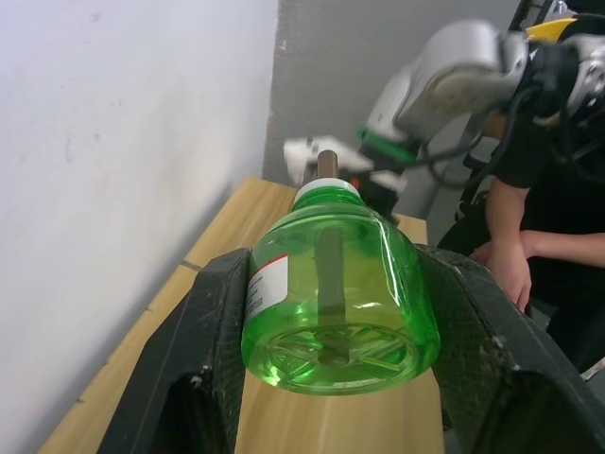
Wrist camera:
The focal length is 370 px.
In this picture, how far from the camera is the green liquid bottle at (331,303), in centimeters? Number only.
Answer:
6.9
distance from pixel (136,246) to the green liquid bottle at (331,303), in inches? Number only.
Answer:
12.0
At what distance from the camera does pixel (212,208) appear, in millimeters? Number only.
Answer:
502
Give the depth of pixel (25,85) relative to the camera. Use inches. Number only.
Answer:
7.6
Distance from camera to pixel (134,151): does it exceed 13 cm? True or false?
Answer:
true
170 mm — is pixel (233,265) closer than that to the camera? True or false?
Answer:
true
